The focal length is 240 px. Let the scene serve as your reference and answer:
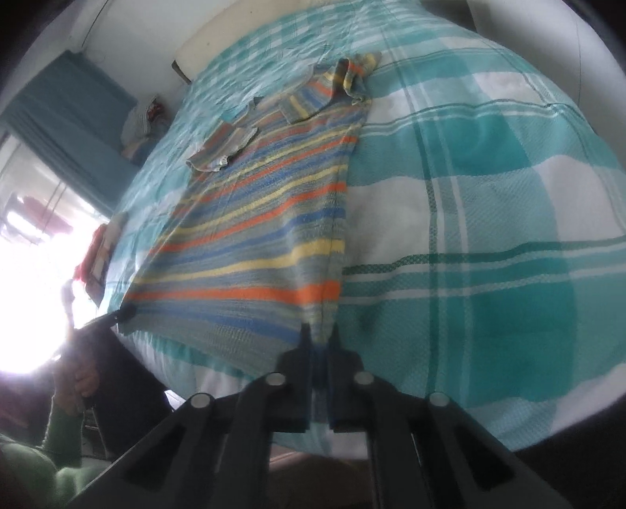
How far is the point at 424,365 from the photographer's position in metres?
0.122

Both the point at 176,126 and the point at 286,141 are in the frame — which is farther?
the point at 176,126

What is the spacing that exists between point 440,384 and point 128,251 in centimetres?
74.1

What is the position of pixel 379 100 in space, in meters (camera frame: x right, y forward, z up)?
(0.086, 0.263, 0.204)

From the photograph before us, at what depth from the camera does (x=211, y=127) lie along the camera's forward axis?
1.936ft

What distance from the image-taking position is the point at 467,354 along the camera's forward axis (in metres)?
0.111

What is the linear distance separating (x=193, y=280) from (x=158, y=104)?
2458 mm

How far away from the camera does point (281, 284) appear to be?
0.198 meters

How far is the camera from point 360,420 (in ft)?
0.212

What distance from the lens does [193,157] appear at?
44.4cm

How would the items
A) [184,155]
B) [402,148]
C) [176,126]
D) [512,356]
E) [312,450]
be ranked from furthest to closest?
[176,126] > [184,155] > [402,148] > [312,450] > [512,356]

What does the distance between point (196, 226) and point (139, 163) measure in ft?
6.929

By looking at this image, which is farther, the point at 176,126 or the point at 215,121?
the point at 176,126

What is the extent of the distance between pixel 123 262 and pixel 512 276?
0.785 metres

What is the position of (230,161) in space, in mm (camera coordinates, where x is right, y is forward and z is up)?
(-143, 384, 163)

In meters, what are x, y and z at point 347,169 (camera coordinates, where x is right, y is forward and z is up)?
(0.033, 0.227, 0.083)

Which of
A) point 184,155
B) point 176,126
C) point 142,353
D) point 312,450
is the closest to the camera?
point 312,450

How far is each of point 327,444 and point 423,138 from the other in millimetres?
270

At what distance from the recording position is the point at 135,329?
0.888 ft

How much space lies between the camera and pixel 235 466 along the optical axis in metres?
0.041

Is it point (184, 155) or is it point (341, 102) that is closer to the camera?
point (341, 102)

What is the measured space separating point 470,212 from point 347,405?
0.502 ft

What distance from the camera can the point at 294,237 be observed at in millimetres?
211
